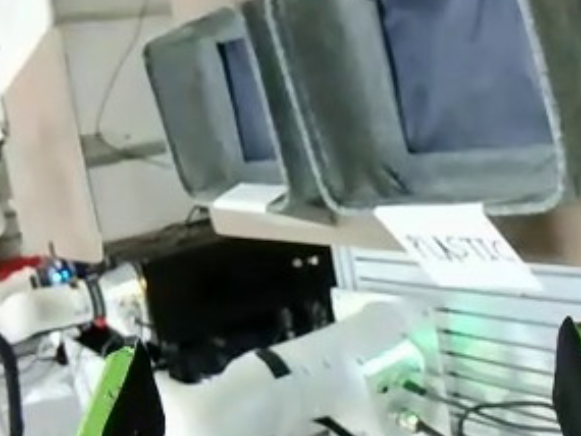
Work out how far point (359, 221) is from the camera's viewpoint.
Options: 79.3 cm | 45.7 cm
79.3 cm
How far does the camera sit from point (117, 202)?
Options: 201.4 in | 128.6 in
128.6 in
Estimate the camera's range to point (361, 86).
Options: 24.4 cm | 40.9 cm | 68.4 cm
68.4 cm
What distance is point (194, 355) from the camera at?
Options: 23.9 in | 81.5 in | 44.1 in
81.5 in
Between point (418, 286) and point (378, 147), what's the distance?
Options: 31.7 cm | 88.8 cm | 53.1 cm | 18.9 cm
31.7 cm
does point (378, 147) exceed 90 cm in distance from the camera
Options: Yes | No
No
